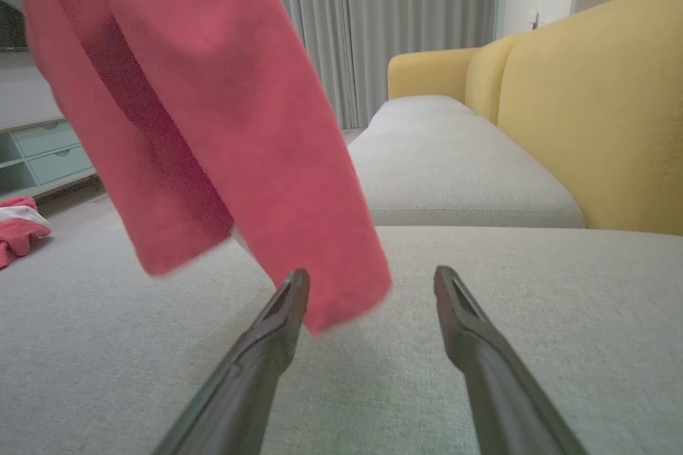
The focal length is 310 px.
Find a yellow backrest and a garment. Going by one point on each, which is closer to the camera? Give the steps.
Yellow backrest: pixel (635, 97), depth ≈ 46.2 cm
Garment: pixel (182, 79), depth ≈ 13.3 cm
Compare the depths: 13.3 < 46.2
Closer: garment
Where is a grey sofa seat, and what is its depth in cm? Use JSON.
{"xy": [629, 311], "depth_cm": 23.4}
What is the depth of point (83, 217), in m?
1.608
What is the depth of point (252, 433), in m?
0.064
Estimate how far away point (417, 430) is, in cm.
16.6
